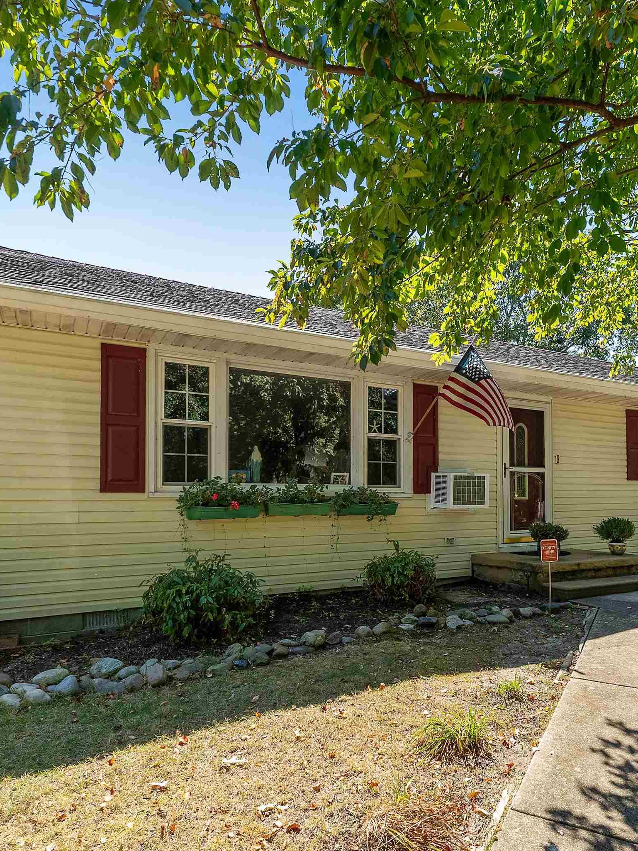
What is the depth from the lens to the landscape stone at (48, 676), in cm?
433.2
